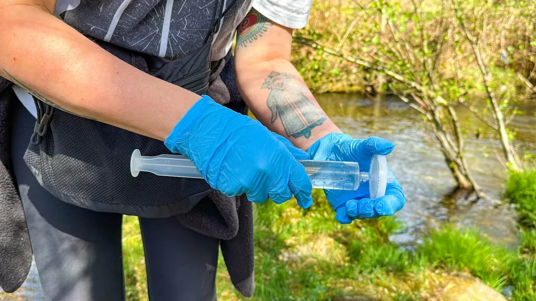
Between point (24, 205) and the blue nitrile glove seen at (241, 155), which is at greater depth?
Point (24, 205).

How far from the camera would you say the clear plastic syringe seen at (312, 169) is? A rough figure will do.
68 centimetres.

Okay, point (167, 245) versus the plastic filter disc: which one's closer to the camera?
The plastic filter disc.

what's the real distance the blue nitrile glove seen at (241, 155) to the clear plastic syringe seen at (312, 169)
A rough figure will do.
10 centimetres.

